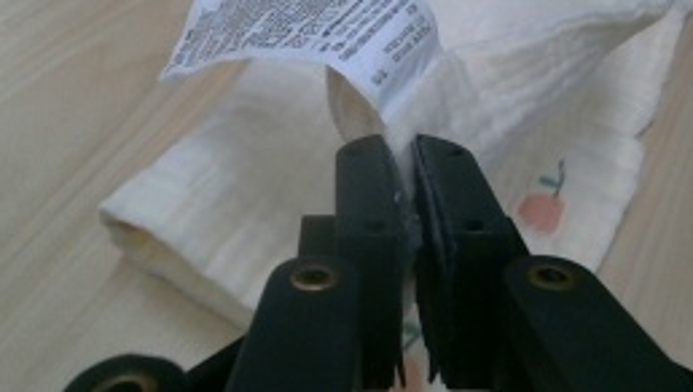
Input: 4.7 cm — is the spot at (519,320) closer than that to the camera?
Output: No.
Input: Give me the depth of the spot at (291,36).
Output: 12.5 cm.
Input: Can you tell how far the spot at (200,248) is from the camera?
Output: 15.5 cm.
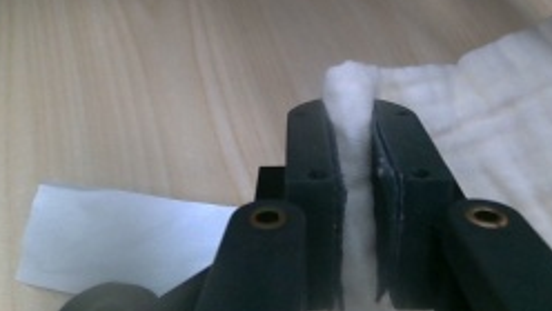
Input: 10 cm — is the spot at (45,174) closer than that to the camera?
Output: No.
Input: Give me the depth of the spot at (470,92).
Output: 12.4 cm.
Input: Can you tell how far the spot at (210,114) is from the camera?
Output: 15.7 cm.
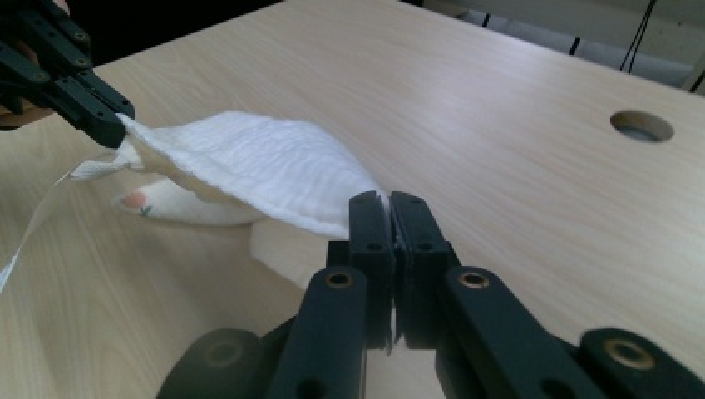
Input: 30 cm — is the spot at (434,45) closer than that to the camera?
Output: No.
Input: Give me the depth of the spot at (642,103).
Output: 35.0 cm.
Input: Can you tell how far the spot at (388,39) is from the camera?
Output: 48.8 cm.
